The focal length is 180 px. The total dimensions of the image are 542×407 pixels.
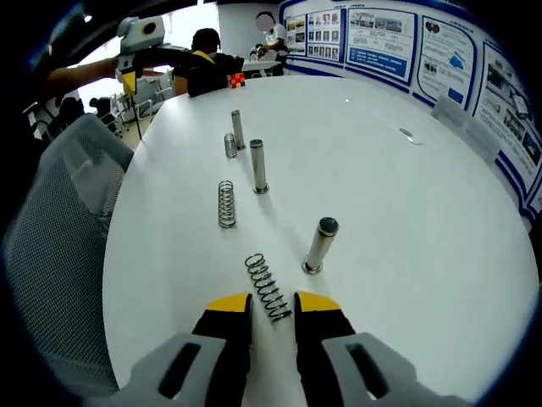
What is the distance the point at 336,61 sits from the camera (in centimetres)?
206.4

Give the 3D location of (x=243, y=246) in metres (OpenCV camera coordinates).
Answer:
(-0.026, 0.031, 0.148)

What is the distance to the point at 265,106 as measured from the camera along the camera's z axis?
0.371m

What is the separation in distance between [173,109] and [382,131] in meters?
0.597

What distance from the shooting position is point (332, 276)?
12.9 cm

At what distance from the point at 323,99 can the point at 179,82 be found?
0.919 meters

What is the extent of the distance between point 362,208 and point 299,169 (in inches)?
3.47

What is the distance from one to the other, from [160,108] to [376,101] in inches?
31.46

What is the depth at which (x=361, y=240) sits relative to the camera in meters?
0.148

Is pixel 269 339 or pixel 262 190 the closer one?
pixel 269 339

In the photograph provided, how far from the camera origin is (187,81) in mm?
477

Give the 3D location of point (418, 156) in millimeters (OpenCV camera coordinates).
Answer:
(278, -102, 248)

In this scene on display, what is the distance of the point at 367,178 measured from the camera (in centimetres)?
20.1

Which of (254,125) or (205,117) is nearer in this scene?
(254,125)

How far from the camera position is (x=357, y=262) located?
135mm

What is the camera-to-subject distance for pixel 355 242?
147mm

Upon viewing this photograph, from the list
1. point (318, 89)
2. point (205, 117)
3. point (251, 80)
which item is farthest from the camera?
point (251, 80)
